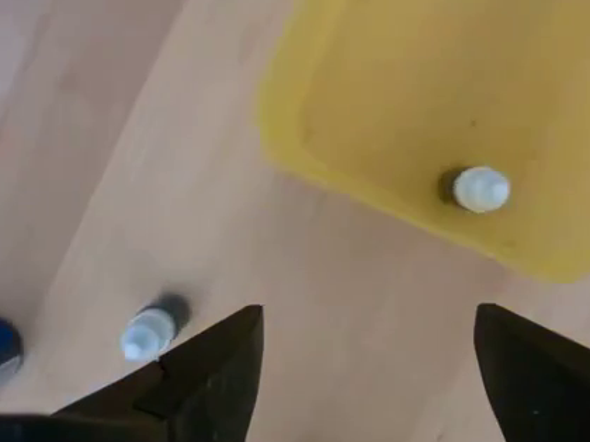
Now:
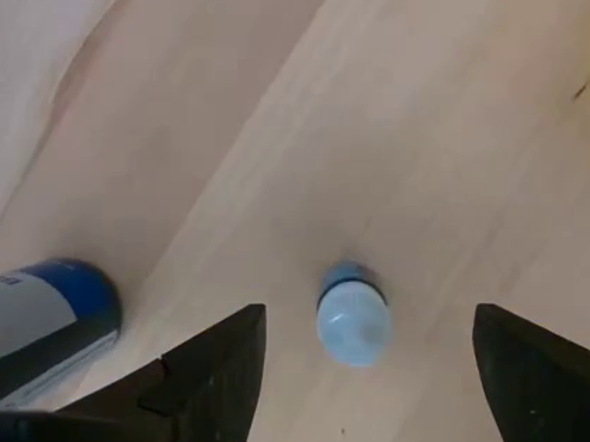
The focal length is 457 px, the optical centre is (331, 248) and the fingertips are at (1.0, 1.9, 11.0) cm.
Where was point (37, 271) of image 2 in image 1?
out of view
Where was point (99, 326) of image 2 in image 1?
[2, 354]
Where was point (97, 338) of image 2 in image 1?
[2, 362]
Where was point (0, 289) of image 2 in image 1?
out of view
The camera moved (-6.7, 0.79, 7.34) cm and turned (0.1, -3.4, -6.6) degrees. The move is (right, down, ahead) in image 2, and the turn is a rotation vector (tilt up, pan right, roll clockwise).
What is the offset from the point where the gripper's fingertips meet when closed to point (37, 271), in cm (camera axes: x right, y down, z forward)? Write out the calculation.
Match in image 1: out of view, so can't triangulate
Depth ≈ 11.6 cm
Right of the camera = (x − centre x) × depth / focal length = (37 − 331) × 11.6 / 457 = -7.5 cm
Down from the camera = (y − centre y) × depth / focal length = (271 − 248) × 11.6 / 457 = 0.6 cm
From the fingertips = (right, down, depth) − fingertips = (-7.5, 0.6, 11.6) − (1.0, 1.9, 11.0) = (-8.5, -1.3, 0.6) cm
Between the fingers? no
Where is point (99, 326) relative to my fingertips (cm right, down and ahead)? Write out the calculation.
Match in image 1: (2, 354)
Lens distortion: too large to triangulate
Depth ≈ 12.2 cm
Right of the camera = (x − centre x) × depth / focal length = (99 − 331) × 12.2 / 457 = -6.2 cm
Down from the camera = (y − centre y) × depth / focal length = (326 − 248) × 12.2 / 457 = 2.1 cm
From the fingertips = (right, down, depth) − fingertips = (-6.2, 2.1, 12.2) − (1.0, 1.9, 11.0) = (-7.2, 0.2, 1.2) cm
Between the fingers? no
